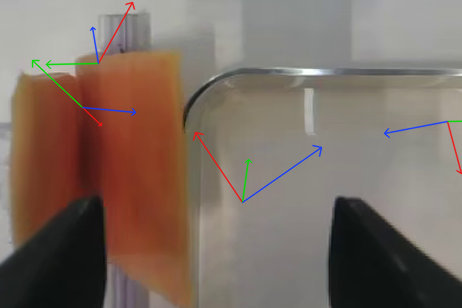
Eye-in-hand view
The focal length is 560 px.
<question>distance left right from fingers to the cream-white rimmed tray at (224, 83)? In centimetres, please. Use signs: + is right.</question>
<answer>+0.5</answer>
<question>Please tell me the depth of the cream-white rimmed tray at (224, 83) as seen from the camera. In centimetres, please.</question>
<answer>26.1</answer>
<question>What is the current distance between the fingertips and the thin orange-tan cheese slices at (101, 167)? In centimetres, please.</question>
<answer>10.7</answer>
